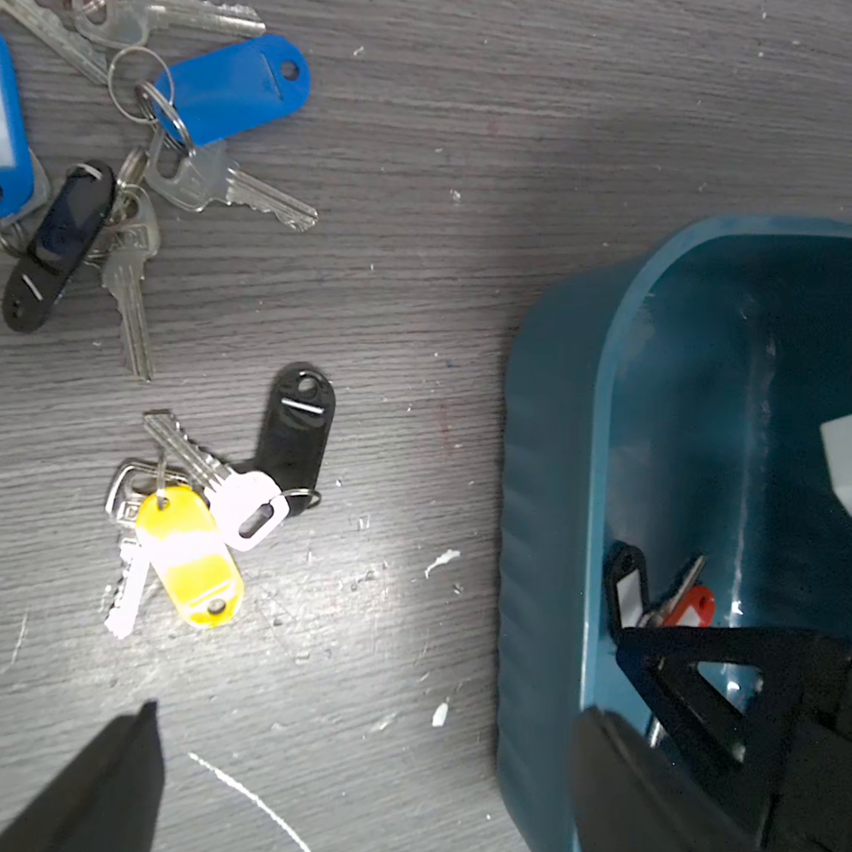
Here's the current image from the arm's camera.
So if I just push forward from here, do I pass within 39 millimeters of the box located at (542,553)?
No.

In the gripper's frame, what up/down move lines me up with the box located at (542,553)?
Down by 31 millimeters.

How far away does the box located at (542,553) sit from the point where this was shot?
187 millimeters.

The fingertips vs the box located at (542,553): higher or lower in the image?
Lower.

